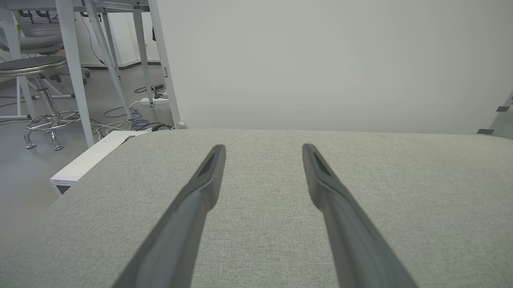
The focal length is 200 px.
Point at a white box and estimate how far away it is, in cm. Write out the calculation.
Pixel: (87, 160)
Edge pixels: (53, 185), (132, 131)
Apparent span = √((132 - 53)² + (185 - 131)²) = 96 px
Actual span ≈ 35.0 cm
Distance = focal length · actual span / apparent span = 200 · 35.0 / 96 = 72.9 cm
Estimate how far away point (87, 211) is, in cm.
27.4
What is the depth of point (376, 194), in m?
0.30
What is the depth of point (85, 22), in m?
2.34
